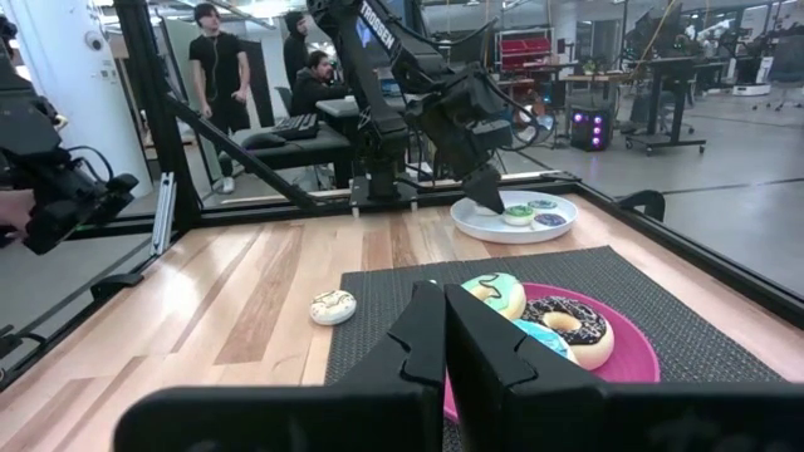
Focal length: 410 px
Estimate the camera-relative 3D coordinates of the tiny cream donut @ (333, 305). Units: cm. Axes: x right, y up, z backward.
(-7.4, -8.0, -43.0)

